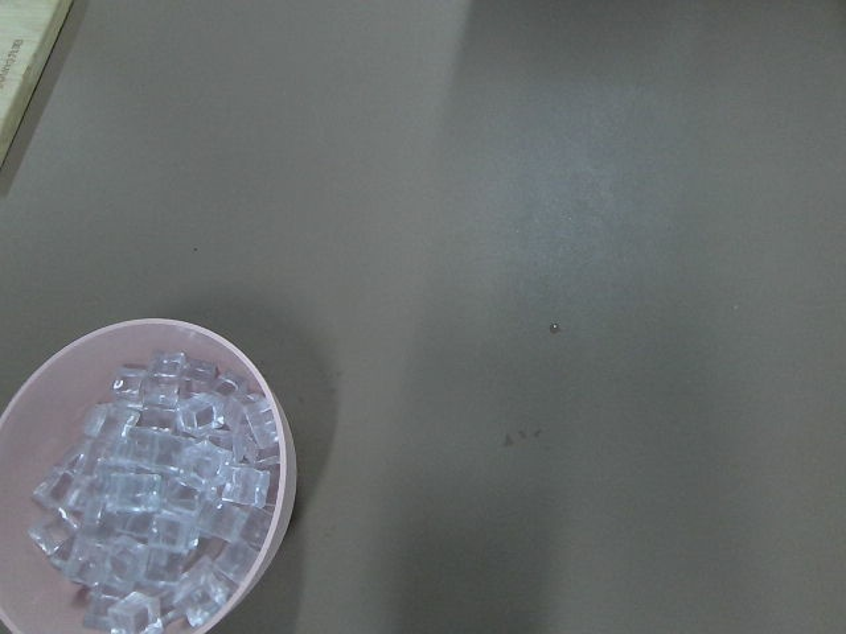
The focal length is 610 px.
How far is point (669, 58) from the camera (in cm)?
50.2
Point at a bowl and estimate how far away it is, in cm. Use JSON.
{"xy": [40, 601], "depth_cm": 36.8}
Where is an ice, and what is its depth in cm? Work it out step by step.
Pixel: (134, 614)
Endpoints: (107, 612), (159, 612)
Apparent span = 159 - 107 = 52 px
True span ≈ 3.0 cm
Depth = focal length * true span / apparent span = 610 * 3.0 / 52 = 35.2 cm
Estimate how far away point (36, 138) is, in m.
0.584
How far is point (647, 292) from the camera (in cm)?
44.3
